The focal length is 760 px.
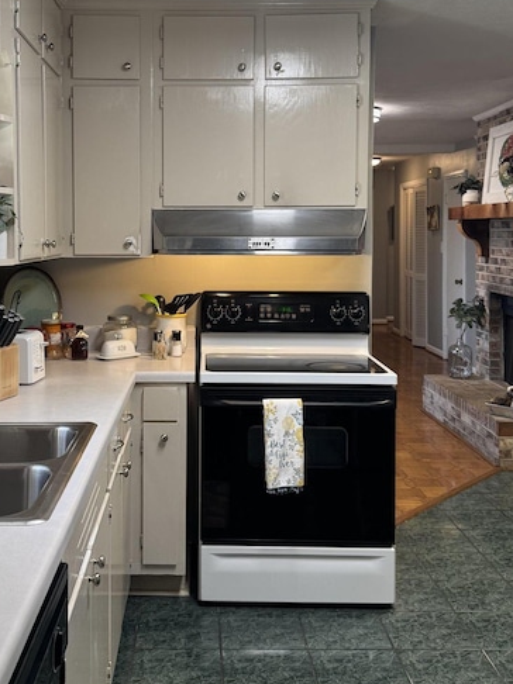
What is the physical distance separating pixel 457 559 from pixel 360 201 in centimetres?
165

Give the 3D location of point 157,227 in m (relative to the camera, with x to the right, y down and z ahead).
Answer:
(-0.44, -0.51, 3.30)

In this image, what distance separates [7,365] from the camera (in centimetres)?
247

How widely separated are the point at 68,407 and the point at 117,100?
1525 mm

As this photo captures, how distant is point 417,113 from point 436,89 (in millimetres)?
1006

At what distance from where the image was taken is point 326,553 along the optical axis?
9.93ft

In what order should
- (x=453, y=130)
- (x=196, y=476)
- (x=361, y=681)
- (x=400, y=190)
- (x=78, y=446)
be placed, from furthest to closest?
(x=400, y=190) > (x=453, y=130) > (x=196, y=476) > (x=361, y=681) > (x=78, y=446)

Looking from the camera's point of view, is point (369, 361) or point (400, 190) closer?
point (369, 361)

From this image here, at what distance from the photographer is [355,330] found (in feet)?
11.2

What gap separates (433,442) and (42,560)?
4.43 metres

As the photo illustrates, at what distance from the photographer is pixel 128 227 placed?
329 centimetres

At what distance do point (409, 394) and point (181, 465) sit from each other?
418cm

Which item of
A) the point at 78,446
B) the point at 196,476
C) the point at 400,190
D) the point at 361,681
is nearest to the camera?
the point at 78,446

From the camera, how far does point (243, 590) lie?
304cm

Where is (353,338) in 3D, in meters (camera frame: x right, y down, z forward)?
(0.43, -0.02, 3.43)

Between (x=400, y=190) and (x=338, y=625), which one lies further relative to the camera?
(x=400, y=190)

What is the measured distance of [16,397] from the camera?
8.22ft

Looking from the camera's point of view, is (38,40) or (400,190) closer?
(38,40)

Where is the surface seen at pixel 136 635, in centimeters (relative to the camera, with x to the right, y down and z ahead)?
(-44, 105, 283)

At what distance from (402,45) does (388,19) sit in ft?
1.73

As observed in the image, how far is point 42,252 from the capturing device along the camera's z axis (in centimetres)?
279

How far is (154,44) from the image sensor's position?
3.18m

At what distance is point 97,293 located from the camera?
3.64 metres
